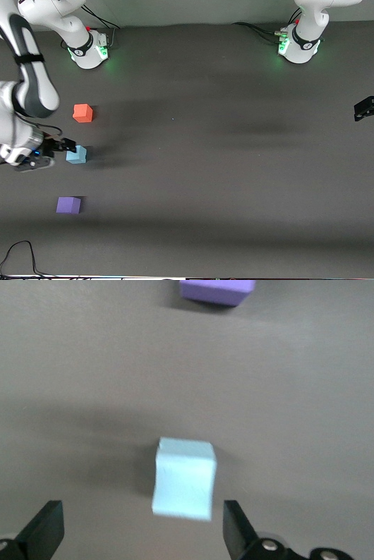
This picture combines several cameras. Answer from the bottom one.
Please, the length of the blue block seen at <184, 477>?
Around 8.3 cm long.
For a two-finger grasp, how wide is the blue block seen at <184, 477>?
That'd be about 5.5 cm.
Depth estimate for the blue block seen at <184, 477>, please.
Roughly 25.9 cm.
